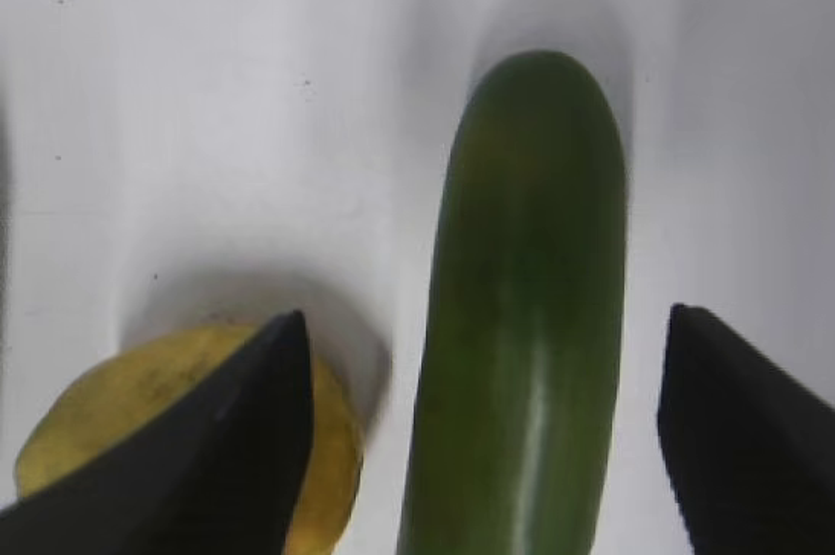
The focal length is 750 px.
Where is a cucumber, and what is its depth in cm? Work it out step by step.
Location: (516, 388)
Opposite edges: (427, 317), (618, 341)
Apparent span = √((618 − 427)² + (341 − 317)²) = 193 px
Actual span ≈ 4.0 cm
Depth = focal length × actual span ÷ apparent span = 750 × 4.0 ÷ 193 = 15.5 cm
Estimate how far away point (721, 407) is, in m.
0.094
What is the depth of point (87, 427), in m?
0.148
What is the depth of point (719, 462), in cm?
9.5
